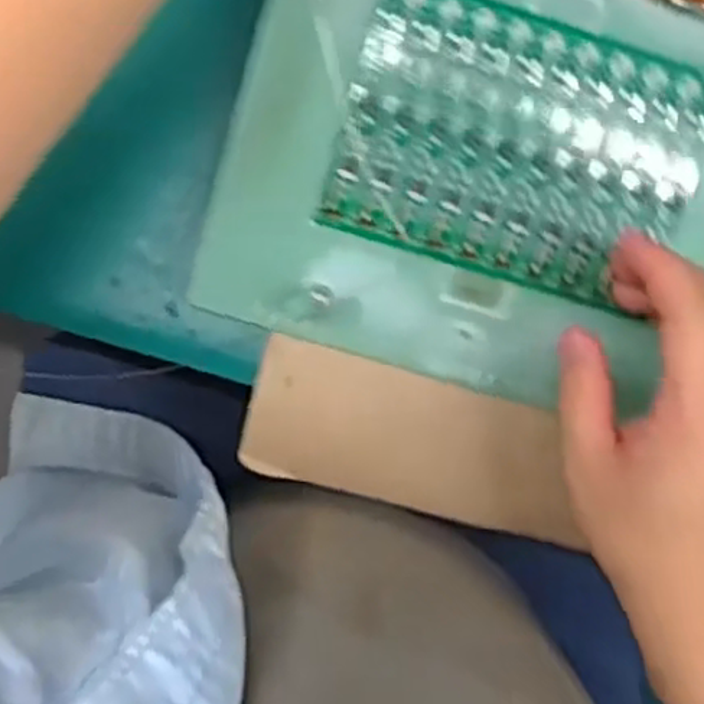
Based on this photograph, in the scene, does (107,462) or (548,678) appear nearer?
(548,678)

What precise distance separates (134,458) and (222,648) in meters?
0.27

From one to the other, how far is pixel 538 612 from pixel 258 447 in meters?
0.16

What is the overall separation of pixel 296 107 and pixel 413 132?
55mm

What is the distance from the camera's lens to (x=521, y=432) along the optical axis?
0.45m

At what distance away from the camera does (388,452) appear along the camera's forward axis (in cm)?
45.8

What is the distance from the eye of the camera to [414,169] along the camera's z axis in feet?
1.43

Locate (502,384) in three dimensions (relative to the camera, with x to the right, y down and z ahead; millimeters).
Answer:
(72, 15, 445)

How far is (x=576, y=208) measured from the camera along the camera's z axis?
43.7 cm

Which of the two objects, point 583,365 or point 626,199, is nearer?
point 583,365

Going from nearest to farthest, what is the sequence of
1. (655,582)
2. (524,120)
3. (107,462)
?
(655,582) < (524,120) < (107,462)

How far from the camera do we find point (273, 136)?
1.427ft

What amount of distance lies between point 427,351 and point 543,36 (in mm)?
156

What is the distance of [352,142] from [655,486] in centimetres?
20.2

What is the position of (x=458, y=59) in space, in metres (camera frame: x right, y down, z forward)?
(0.049, -0.134, 0.426)

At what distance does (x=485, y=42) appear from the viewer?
0.42 metres

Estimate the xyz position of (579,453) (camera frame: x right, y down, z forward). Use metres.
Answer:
(0.096, 0.043, 0.395)

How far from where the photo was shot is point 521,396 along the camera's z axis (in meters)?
0.44

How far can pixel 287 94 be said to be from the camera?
0.43m

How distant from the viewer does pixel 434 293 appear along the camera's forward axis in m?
0.45

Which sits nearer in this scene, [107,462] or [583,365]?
[583,365]

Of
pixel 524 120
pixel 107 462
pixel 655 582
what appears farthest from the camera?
pixel 107 462

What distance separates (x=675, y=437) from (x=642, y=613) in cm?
8.6
